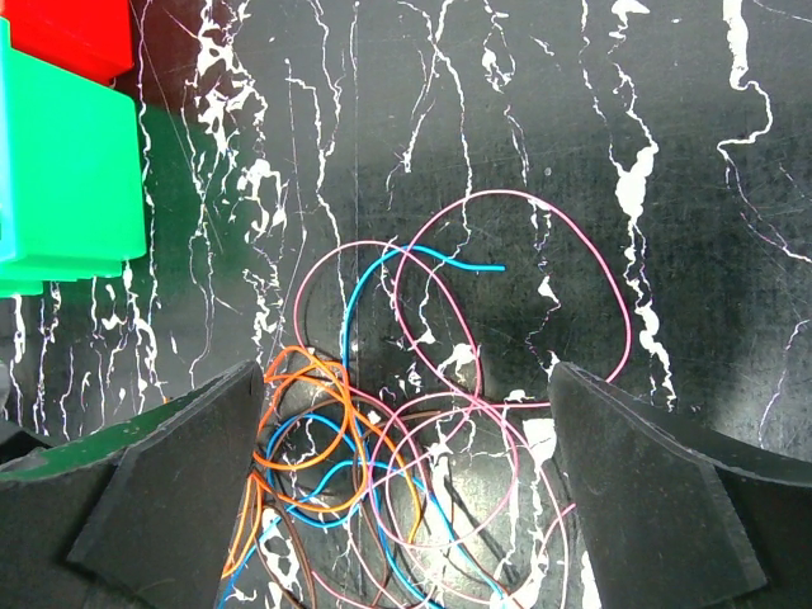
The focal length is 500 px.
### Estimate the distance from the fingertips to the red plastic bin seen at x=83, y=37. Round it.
11 inches

